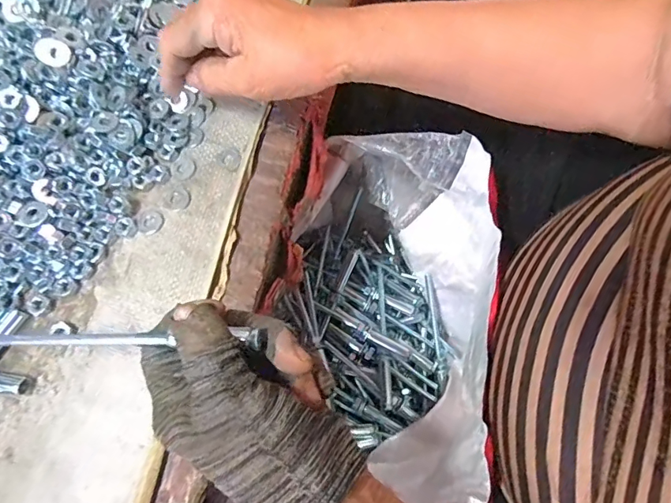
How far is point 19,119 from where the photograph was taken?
1.071 ft

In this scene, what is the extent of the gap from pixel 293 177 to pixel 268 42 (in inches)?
4.01

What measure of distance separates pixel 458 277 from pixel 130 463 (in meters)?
0.33

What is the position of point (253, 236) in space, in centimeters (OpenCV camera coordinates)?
(-5.9, -1.1, 33.6)

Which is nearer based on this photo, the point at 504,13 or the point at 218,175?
the point at 504,13

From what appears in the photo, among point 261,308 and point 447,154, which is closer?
point 261,308

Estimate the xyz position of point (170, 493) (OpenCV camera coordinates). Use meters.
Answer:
(-0.100, 0.147, 0.284)

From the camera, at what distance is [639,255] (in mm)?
235

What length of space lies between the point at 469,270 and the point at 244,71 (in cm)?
29.1

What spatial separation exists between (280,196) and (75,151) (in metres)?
0.15

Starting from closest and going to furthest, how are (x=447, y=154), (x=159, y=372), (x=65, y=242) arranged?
(x=159, y=372)
(x=65, y=242)
(x=447, y=154)

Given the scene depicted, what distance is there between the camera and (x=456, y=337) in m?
0.51

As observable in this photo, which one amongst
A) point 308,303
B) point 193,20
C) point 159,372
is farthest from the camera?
point 308,303

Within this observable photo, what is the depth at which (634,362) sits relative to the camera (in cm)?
21.7

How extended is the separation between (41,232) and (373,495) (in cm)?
27.3

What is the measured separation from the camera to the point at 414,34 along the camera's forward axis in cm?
28.6

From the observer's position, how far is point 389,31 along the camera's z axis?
0.937 feet

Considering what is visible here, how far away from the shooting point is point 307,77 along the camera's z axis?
294 millimetres

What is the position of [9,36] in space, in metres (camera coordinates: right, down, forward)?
(-0.240, -0.158, 0.345)

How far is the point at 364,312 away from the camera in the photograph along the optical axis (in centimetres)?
48.9

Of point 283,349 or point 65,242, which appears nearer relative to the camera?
point 283,349

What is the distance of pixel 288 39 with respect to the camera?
28.4 cm

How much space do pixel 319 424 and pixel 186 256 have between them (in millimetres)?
162
